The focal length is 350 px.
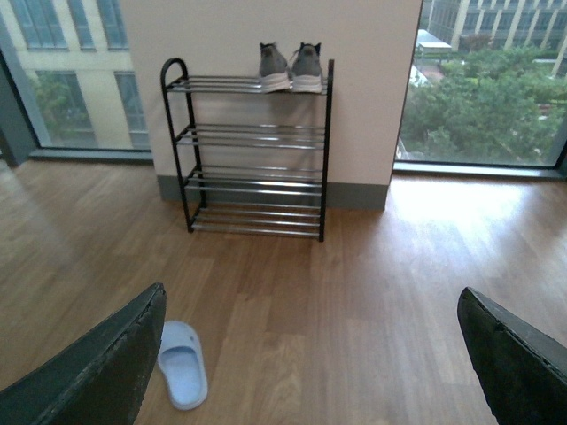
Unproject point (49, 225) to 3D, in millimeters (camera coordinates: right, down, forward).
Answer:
(-783, 28, 1167)

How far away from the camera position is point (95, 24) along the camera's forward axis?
4.490 ft

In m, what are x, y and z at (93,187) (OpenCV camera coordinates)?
(-0.763, -0.119, 1.406)

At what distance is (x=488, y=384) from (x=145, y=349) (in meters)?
0.083

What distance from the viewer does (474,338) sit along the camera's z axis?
0.294 feet

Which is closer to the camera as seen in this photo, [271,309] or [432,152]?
[271,309]

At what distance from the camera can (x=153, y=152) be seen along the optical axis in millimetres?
1240

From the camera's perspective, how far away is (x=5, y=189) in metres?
1.395

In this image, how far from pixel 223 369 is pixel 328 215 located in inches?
25.52

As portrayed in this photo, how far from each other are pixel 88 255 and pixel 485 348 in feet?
3.717

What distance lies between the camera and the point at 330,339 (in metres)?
0.768

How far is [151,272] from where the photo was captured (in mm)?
968

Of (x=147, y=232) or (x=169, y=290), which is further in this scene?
(x=147, y=232)

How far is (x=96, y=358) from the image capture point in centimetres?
6.9

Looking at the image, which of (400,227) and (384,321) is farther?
(400,227)

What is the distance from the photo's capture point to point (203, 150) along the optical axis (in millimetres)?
1201

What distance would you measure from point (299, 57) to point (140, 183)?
85.5cm
